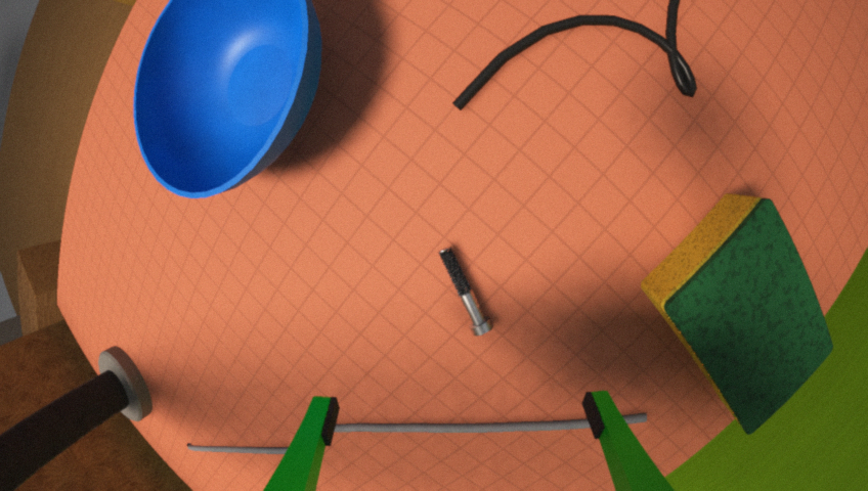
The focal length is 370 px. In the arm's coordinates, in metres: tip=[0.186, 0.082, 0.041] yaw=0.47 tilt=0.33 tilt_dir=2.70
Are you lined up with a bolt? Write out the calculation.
Bolt: pixel (466, 294)
Going straight down, the gripper lands at: (481, 328)
Error right in the image ≈ -0.009 m
Error up in the image ≈ 0.017 m
Image right, in the arm's axes = (cos(yaw), sin(yaw)) = (cos(0.47), sin(0.47)) = (0.892, 0.453)
Image up, in the arm's axes = (-sin(yaw), cos(yaw)) = (-0.453, 0.892)
Move = error right × image right + error up × image up = -0.009 × (0.892, 0.453) + 0.017 × (-0.453, 0.892) = (-0.016, 0.011) m
New position = tip + move = (0.186, 0.082) + (-0.016, 0.011) = (0.170, 0.093) m
Distance to move = √((-0.016)² + 0.011²) = 0.019 m
Lined up (within 0.02 m)? 0.019 < 0.02, so yes
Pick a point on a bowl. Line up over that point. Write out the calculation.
Bowl: pixel (224, 90)
Going straight down, the gripper lands at: (481, 328)
Error right in the image ≈ -0.167 m
Error up in the image ≈ 0.139 m
Image right, in the arm's axes = (cos(yaw), sin(yaw)) = (cos(0.47), sin(0.47)) = (0.892, 0.453)
Image up, in the arm's axes = (-sin(yaw), cos(yaw)) = (-0.453, 0.892)
Move = error right × image right + error up × image up = -0.167 × (0.892, 0.453) + 0.139 × (-0.453, 0.892) = (-0.212, 0.048) m
New position = tip + move = (0.186, 0.082) + (-0.212, 0.048) = (-0.026, 0.130) m
Distance to move = √((-0.212)² + 0.048²) = 0.217 m
Lined up before the move (within 0.02 m)? 0.217 ≥ 0.02, so no
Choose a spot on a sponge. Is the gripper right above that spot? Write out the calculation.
Sponge: pixel (743, 307)
Going straight down, the gripper lands at: (481, 328)
Error right in the image ≈ 0.127 m
Error up in the image ≈ 0.024 m
Image right, in the arm's axes = (cos(yaw), sin(yaw)) = (cos(0.47), sin(0.47)) = (0.892, 0.453)
Image up, in the arm's axes = (-sin(yaw), cos(yaw)) = (-0.453, 0.892)
Move = error right × image right + error up × image up = 0.127 × (0.892, 0.453) + 0.024 × (-0.453, 0.892) = (0.102, 0.079) m
New position = tip + move = (0.186, 0.082) + (0.102, 0.079) = (0.288, 0.161) m
Distance to move = √(0.102² + 0.079²) = 0.129 m
Lined up (within 0.02 m)? 0.129 ≥ 0.02, so no
